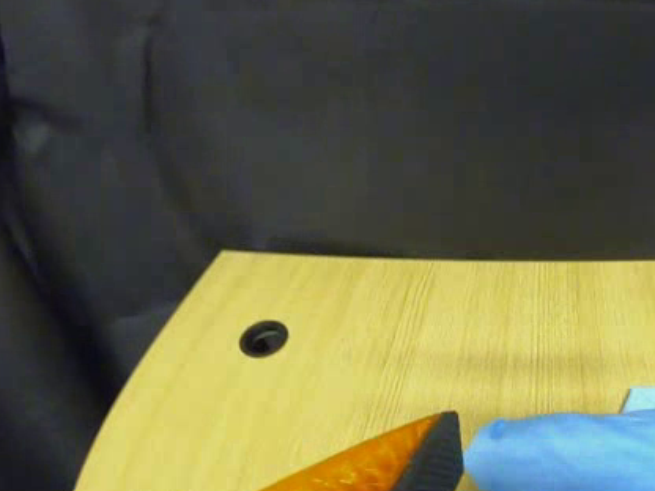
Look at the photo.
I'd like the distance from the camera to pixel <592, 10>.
29.3cm
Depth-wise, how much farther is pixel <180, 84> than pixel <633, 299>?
11.8cm
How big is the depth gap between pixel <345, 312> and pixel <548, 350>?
12.3cm
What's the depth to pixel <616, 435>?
28.2cm
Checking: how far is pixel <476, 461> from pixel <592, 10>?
38.5cm
